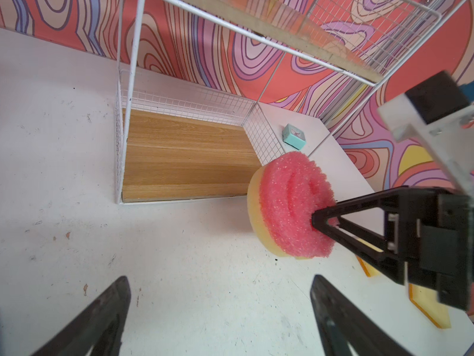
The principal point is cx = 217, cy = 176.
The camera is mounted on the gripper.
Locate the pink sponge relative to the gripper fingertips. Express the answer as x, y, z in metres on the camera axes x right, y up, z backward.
[0.076, 0.035, -0.102]

